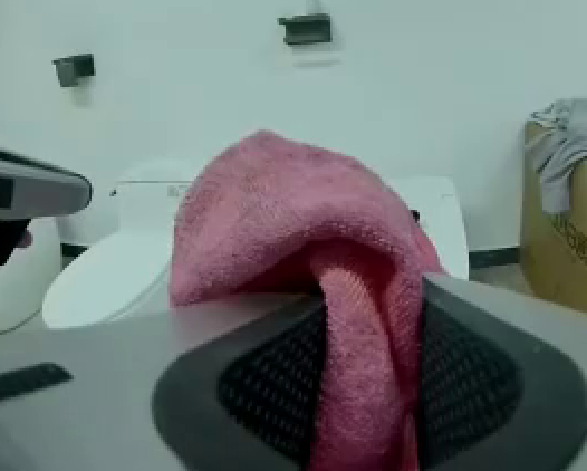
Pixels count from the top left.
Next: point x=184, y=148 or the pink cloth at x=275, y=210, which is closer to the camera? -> pink cloth at x=275, y=210
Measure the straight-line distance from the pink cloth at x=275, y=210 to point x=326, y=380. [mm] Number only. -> 55
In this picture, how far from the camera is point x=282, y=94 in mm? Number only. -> 1173
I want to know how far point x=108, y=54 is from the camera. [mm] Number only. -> 1298
